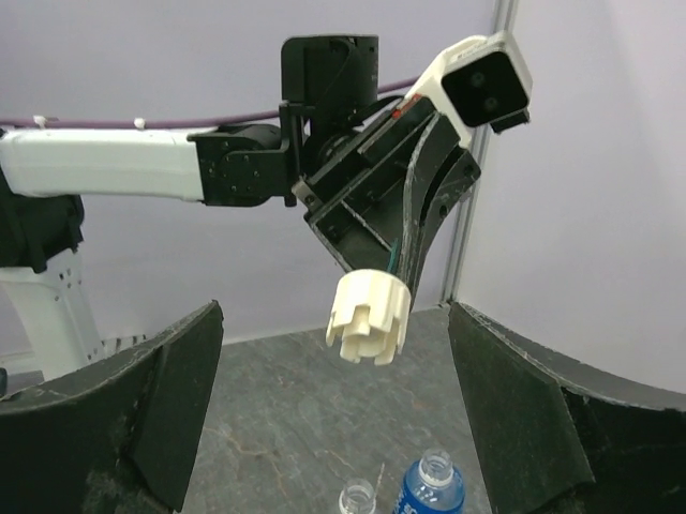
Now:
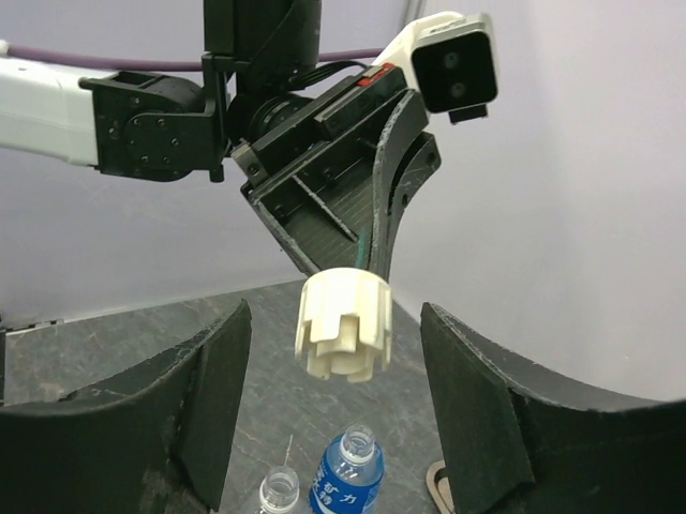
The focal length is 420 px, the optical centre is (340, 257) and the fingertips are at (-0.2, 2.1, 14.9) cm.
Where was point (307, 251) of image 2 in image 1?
[351, 262]
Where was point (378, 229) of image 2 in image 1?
[407, 238]
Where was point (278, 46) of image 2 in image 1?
[337, 92]
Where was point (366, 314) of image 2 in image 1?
[376, 304]
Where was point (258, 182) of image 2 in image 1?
[315, 210]
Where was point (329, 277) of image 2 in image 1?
[351, 278]
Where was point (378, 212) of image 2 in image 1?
[408, 224]
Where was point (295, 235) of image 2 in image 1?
[344, 250]
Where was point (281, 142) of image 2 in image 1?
[332, 175]
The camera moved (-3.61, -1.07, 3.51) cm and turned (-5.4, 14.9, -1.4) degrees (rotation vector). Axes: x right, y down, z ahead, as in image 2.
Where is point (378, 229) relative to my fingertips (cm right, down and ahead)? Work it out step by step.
In image 1: (407, 238)
Lens distortion: small
Corrected for the turn = (407, 238) rotated by (5.4, -14.9, 1.4) degrees = (298, 198)
Parallax in x = 298 − 378 = -80 px
Pixels from centre = 298 − 340 = -42 px
Depth = (focal length × move right − pixels from centre × move ahead) / parallax = (420 × (-3.61) − (-42) × 3.51) / (-80) = (-1516.2 − (-147.42)) / (-80) = -1368.78 / (-80) = 17.1 cm
Right of the camera = (x − centre x) × depth / focal length = (378 − 340) × 17.1 / 420 = 1.5 cm
Down from the camera = (y − centre y) × depth / focal length = (229 − 257) × 17.1 / 420 = -1.1 cm
Offset = (right, down, depth) − fingertips = (1.5, -1.1, 17.1) − (-0.2, 2.1, 14.9) = (1.7, -3.2, 2.2) cm
Between the fingers? no
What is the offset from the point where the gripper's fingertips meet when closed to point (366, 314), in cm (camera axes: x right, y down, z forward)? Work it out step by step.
In image 1: (376, 304)
Lens distortion: small
Corrected for the turn = (376, 304) rotated by (5.4, -14.9, 1.4) degrees = (265, 264)
Parallax in x = 265 − 366 = -101 px
Pixels from centre = 265 − 340 = -75 px
Depth = (focal length × move right − pixels from centre × move ahead) / parallax = (420 × (-3.61) − (-75) × 3.51) / (-101) = (-1516.2 − (-263.25)) / (-101) = -1252.95 / (-101) = 12.4 cm
Right of the camera = (x − centre x) × depth / focal length = (366 − 340) × 12.4 / 420 = 0.8 cm
Down from the camera = (y − centre y) × depth / focal length = (314 − 257) × 12.4 / 420 = 1.7 cm
Offset = (right, down, depth) − fingertips = (0.8, 1.7, 12.4) − (-0.2, 2.1, 14.9) = (1.0, -0.4, -2.5) cm
Between the fingers? no
